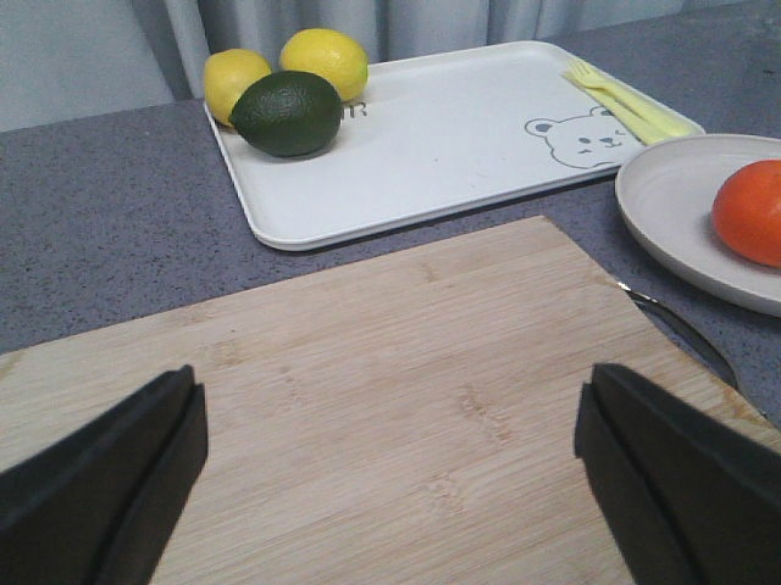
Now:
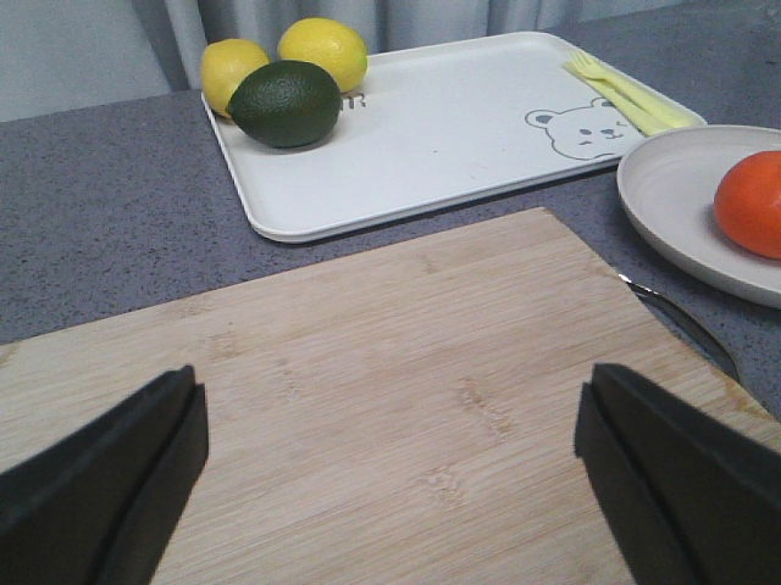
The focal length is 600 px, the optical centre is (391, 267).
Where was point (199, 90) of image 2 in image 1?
[202, 99]
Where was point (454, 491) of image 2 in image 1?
[455, 498]
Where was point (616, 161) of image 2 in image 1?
[615, 170]
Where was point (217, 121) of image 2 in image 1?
[220, 130]
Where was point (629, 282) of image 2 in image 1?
[628, 290]
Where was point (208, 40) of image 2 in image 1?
[210, 50]
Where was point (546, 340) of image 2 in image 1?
[545, 348]
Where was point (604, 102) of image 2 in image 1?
[603, 111]
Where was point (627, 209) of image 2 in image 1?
[626, 217]
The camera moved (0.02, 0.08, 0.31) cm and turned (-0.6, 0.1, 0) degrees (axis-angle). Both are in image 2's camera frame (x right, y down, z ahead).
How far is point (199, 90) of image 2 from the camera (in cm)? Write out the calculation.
In image 1: (202, 99)
Lens distortion: small
Without the rotation = (202, 99) rotated by (0.6, -0.1, 0) degrees = (200, 92)
Disparity in y = 92 - 90 = 2 px, too small to triangulate
Estimated depth ≈ 55.7 cm
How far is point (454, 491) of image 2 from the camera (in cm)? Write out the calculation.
In image 1: (455, 498)
Lens distortion: small
Without the rotation = (455, 498) rotated by (0.6, -0.1, 0) degrees = (454, 491)
Disparity in x = 454 - 454 = 0 px, too small to triangulate
Estimated depth ≈ 24.2 cm
